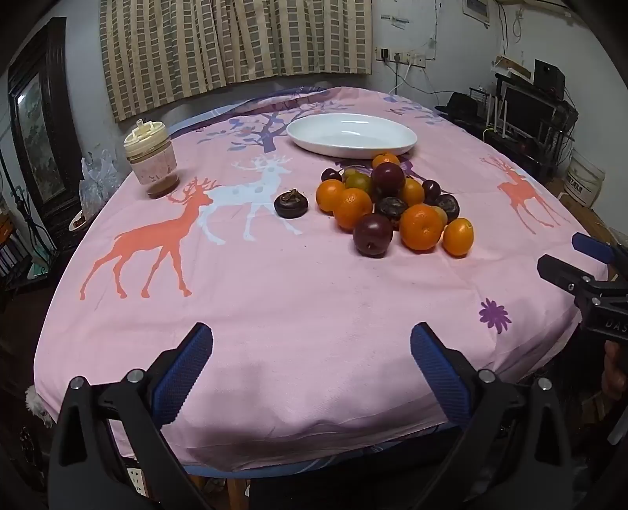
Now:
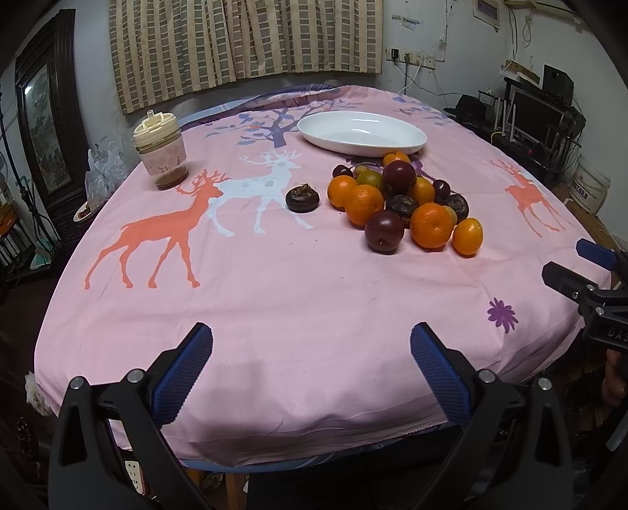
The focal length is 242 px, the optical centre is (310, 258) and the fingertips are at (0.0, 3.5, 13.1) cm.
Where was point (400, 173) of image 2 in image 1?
[388, 175]
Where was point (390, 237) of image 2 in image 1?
[379, 240]
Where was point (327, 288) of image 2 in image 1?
[317, 294]
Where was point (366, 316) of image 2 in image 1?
[358, 321]
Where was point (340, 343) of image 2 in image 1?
[331, 349]
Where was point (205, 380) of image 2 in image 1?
[203, 384]
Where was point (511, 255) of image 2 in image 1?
[505, 254]
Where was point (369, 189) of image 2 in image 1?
[357, 192]
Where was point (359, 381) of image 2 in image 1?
[350, 387]
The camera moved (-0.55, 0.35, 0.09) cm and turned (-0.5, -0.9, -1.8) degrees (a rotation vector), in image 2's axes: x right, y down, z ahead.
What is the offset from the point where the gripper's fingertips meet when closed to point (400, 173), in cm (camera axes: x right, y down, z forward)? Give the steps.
In image 1: (388, 175)
Lens distortion: small
Corrected for the turn = (388, 175) rotated by (0.5, 0.9, 1.8) degrees = (395, 175)
Disparity in x = 395 − 400 = -5 px, too small to triangulate
Depth ≈ 24.3 cm
Right of the camera ≈ 9.9 cm
Down from the camera ≈ -9.4 cm
From the fingertips = (right, down, depth) − fingertips = (9.9, -9.4, 24.3) − (0.0, 3.5, 13.1) = (9.9, -12.9, 11.2) cm
Would the fingertips close on that exact spot? no
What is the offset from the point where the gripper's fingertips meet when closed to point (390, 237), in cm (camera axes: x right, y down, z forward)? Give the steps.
In image 1: (379, 240)
Lens distortion: small
Corrected for the turn = (379, 240) rotated by (0.5, 0.9, 1.8) degrees = (384, 240)
Disparity in x = 384 − 390 = -6 px, too small to triangulate
Depth ≈ 21.0 cm
Right of the camera ≈ 7.2 cm
Down from the camera ≈ -1.9 cm
From the fingertips = (right, down, depth) − fingertips = (7.2, -1.9, 21.0) − (0.0, 3.5, 13.1) = (7.2, -5.4, 7.9) cm
Would the fingertips close on that exact spot? no
